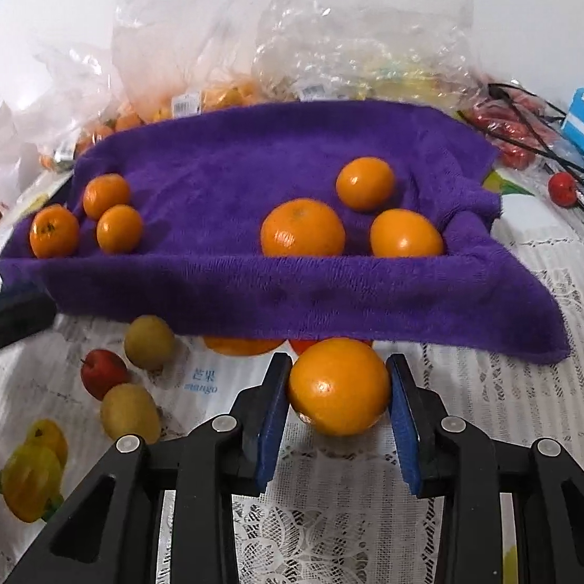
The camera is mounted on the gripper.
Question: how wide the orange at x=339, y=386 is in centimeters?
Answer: 3.3 cm.

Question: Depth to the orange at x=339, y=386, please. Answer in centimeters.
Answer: 9.7 cm.

